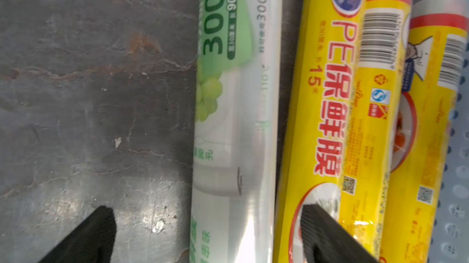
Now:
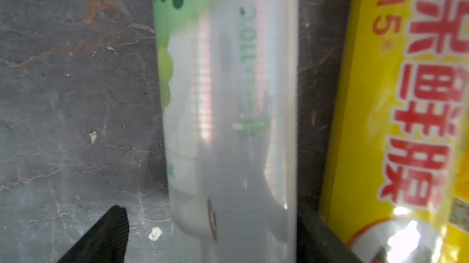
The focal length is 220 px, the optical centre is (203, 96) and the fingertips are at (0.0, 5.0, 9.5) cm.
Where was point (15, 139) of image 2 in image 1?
[39, 141]
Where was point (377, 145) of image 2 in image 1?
[312, 142]
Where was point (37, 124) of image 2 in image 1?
[66, 129]
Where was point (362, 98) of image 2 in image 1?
[303, 118]
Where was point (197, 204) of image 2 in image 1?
[229, 172]
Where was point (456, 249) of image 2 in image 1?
[345, 203]
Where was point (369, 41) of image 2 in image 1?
[307, 88]
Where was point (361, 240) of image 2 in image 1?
[307, 198]
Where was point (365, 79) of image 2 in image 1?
[305, 108]
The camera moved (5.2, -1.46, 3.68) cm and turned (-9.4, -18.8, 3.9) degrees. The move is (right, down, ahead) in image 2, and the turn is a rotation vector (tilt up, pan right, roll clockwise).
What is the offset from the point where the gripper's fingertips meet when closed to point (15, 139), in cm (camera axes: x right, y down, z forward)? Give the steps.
Same point in image 1: (39, 141)
Lens distortion: small
With the camera's turn undone = (39, 141) rotated by (9.4, 18.8, -3.9) degrees = (136, 107)
Parallax in x = 136 - 15 = 121 px
Pixels from centre = 136 - 203 = -67 px
Depth = (focal length × move right - pixels from centre × move ahead) / parallax = (220 × 5.2 - (-67) × 3.68) / 121 = (1144 - (-246.56)) / 121 = 1390.56 / 121 = 11.5 cm
Right of the camera ≈ -9.9 cm
Down from the camera ≈ 2.1 cm
Offset = (right, down, depth) - fingertips = (-9.9, 2.1, 11.5) - (0.0, 5.0, 9.5) = (-9.9, -2.9, 2.0) cm
Between the fingers? no
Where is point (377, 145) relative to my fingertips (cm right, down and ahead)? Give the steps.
Same point in image 1: (312, 142)
Lens distortion: small
With the camera's turn undone = (312, 142) rotated by (9.4, 18.8, -3.9) degrees = (423, 100)
Parallax in x = 423 - 377 = 46 px
Pixels from centre = 423 - 203 = 220 px
Depth = (focal length × move right - pixels from centre × move ahead) / parallax = (220 × 5.2 - 220 × 3.68) / 46 = (1144 - 809.6) / 46 = 334.4 / 46 = 7.3 cm
Right of the camera = (x - centre x) × depth / focal length = (377 - 203) × 7.3 / 220 = 5.8 cm
Down from the camera = (y - centre y) × depth / focal length = (145 - 96) × 7.3 / 220 = 1.6 cm
Offset = (right, down, depth) - fingertips = (5.8, 1.6, 7.3) - (0.0, 5.0, 9.5) = (5.8, -3.4, -2.2) cm
Between the fingers? no
